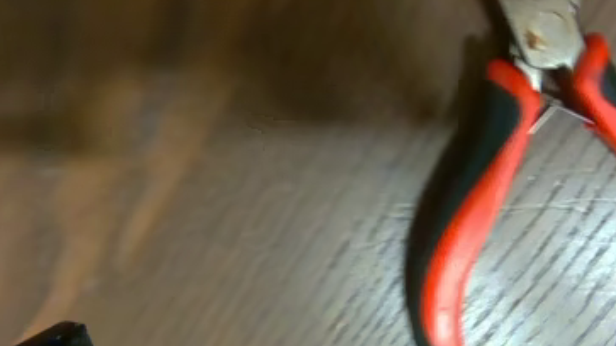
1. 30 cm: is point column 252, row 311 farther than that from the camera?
Nope
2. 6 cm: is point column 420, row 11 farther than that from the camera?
Yep
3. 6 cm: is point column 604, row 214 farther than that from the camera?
Yep
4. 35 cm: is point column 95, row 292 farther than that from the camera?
Nope
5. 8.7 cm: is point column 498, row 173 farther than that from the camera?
Yep
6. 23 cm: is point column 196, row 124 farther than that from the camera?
Nope
